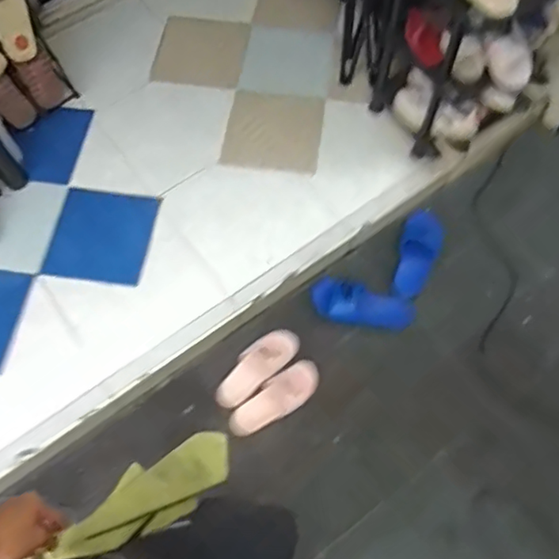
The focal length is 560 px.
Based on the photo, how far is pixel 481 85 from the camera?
1.535 meters

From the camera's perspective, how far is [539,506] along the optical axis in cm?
138.1

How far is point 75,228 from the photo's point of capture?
1.681 meters

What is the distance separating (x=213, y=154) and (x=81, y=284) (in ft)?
1.863

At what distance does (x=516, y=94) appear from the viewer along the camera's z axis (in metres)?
1.545

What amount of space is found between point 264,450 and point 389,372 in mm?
418

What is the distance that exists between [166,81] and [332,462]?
1348 mm

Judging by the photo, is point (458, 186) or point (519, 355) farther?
point (458, 186)

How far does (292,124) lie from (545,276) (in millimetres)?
912

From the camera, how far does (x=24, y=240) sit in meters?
1.663

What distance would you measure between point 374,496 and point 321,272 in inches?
25.40

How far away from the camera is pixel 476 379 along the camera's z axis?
1.546 m

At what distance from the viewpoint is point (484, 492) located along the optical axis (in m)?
1.416

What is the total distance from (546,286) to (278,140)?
3.039ft

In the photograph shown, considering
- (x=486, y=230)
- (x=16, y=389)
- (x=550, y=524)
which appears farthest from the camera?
(x=486, y=230)

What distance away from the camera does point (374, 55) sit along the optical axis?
1799 mm

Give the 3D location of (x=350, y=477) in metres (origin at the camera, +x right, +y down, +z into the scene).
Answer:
(0.190, 0.532, 1.501)

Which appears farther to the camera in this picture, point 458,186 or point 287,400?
point 458,186

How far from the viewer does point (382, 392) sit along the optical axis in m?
1.596

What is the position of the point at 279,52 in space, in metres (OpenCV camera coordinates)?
(0.001, -0.792, 1.955)

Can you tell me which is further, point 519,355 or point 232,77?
point 232,77

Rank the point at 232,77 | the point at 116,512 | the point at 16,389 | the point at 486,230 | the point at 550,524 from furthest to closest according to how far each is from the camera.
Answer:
the point at 232,77, the point at 486,230, the point at 16,389, the point at 550,524, the point at 116,512

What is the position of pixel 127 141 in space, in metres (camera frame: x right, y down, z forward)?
(-0.494, -0.448, 1.814)
